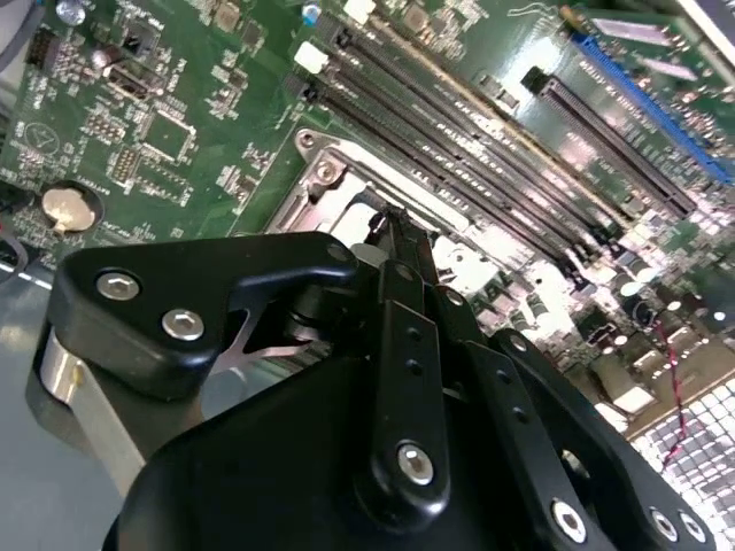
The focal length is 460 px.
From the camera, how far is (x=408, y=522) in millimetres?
61

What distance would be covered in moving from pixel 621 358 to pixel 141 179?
0.25 metres

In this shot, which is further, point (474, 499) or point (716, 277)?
point (716, 277)

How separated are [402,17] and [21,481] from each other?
34.8 cm

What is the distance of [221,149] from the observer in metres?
0.18

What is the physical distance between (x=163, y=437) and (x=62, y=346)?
24 mm

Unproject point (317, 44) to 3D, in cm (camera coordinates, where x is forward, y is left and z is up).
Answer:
(14.6, 1.6, 7.3)

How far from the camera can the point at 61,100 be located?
0.551ft

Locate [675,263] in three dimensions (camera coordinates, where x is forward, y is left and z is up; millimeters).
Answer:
(216, -149, 4)

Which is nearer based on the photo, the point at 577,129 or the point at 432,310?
the point at 432,310

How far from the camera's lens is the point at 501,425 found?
0.08m

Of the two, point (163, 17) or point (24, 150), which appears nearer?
point (163, 17)

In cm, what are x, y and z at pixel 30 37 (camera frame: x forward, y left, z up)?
(15.4, 11.5, 8.0)

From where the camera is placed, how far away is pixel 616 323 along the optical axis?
0.23 m

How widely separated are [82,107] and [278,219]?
84mm

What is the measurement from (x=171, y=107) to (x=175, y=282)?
4.59 inches

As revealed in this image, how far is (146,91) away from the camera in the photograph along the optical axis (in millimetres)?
155

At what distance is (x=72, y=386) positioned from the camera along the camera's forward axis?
0.08 m

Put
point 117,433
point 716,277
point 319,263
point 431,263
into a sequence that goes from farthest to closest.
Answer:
1. point 716,277
2. point 431,263
3. point 319,263
4. point 117,433

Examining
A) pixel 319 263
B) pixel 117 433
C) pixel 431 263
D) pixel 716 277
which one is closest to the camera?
pixel 117 433

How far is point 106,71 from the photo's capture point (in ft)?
0.49

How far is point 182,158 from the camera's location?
7.15 inches

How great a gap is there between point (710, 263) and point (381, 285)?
0.19m
